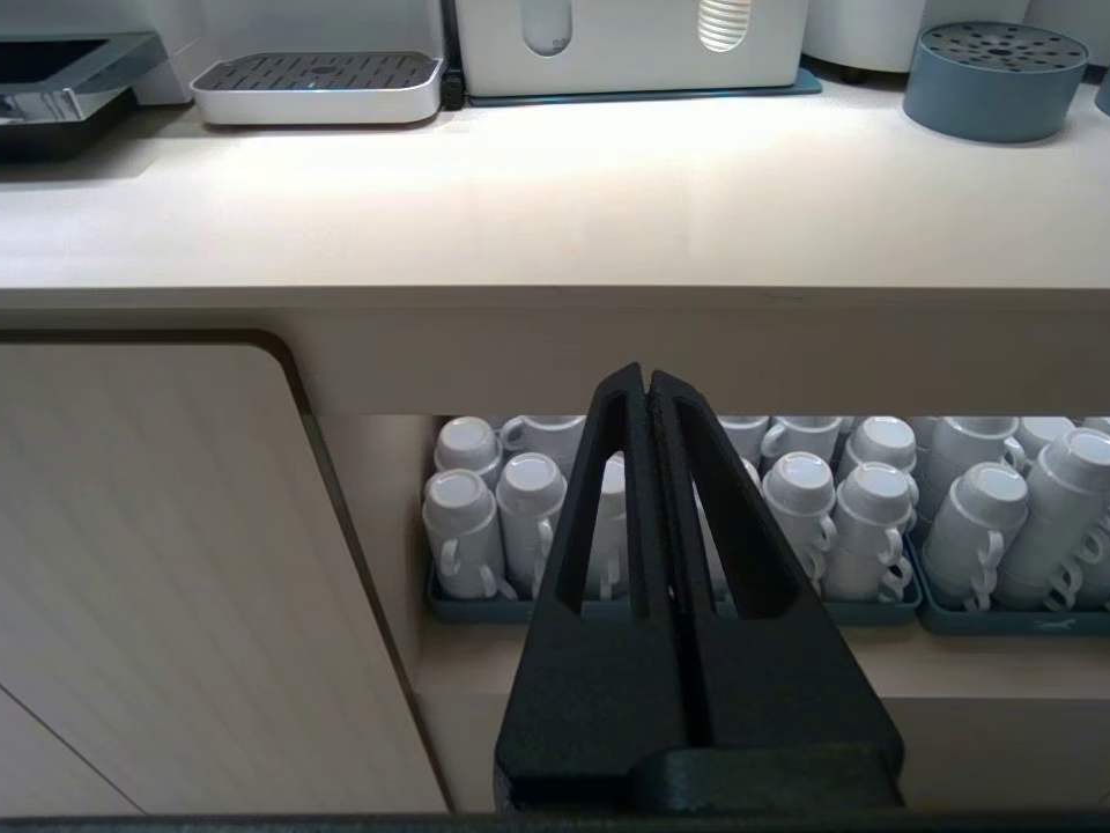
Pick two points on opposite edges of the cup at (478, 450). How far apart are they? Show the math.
Physical span ~ 7.0 cm
Edge pixels: (439, 436), (501, 458)
Apparent span = sqrt((501 - 439)**2 + (458 - 436)**2) = 66 px
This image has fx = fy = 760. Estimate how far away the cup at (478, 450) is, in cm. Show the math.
Distance = focal length * physical span / apparent span = 760 * 7.0 / 66 = 80.6 cm
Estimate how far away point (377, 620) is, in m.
0.655
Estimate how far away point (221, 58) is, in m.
0.639
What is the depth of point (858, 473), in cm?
75.8
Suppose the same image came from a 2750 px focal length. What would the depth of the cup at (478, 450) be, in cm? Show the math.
Distance = focal length * physical span / apparent span = 2750 * 7.0 / 66 = 291.7 cm
